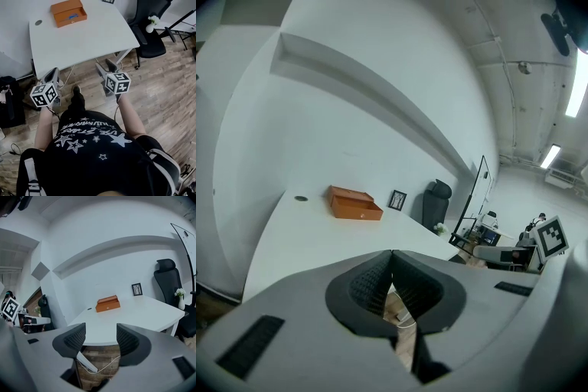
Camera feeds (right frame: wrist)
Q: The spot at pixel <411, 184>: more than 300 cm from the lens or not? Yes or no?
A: No
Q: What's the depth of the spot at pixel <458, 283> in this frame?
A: 5.3 cm
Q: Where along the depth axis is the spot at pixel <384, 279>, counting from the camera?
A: 8.9 cm
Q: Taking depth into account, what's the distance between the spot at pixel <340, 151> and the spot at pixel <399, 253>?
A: 72.0 cm
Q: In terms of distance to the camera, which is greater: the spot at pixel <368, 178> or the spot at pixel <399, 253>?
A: The spot at pixel <368, 178>
